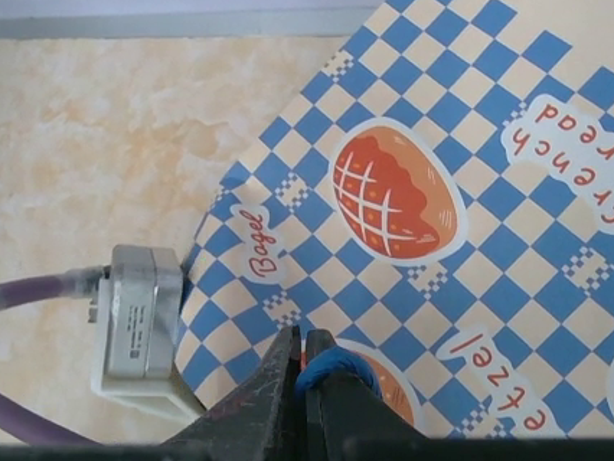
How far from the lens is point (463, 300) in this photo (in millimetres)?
193

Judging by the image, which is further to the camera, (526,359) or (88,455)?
(526,359)

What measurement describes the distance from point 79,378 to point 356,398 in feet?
1.149

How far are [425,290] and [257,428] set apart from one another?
0.128 m

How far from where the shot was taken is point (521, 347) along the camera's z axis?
0.181 m

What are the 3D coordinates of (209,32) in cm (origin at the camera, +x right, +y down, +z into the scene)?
(-7.2, -14.6, 42.8)

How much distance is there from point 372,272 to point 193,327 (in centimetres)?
6.7

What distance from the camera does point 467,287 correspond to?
19.4 centimetres

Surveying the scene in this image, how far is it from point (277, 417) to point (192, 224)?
1.042 feet

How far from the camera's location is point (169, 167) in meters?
0.408

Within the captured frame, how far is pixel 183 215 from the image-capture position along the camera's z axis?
39.6cm

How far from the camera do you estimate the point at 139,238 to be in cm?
40.3

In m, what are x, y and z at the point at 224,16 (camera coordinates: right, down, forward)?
(-0.061, -0.158, 0.427)

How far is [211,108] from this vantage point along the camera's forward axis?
40.9 centimetres

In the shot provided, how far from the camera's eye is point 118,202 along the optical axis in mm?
415

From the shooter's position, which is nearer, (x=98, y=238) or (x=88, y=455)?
(x=88, y=455)

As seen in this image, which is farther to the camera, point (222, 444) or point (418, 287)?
point (418, 287)
